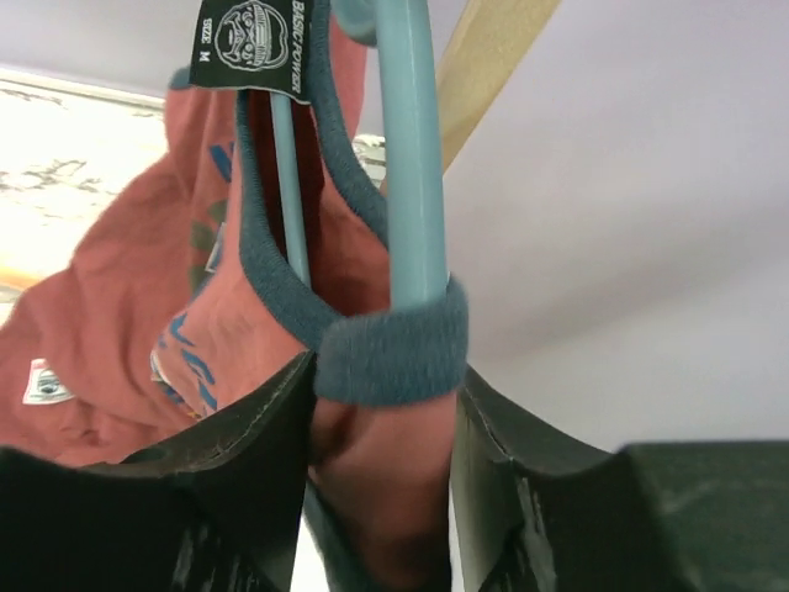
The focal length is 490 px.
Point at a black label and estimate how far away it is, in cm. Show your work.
Pixel: (250, 42)
Edges: (193, 47), (307, 51)
Span in pixels = √((307 − 193)² + (51 − 47)²) = 114 px
Real span ≈ 3.6 cm
Distance from the camera = focal length × real span / span in pixels = 490 × 3.6 / 114 = 15.5 cm
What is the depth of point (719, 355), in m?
0.26
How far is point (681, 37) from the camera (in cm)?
26.5
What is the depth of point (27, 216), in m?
0.49
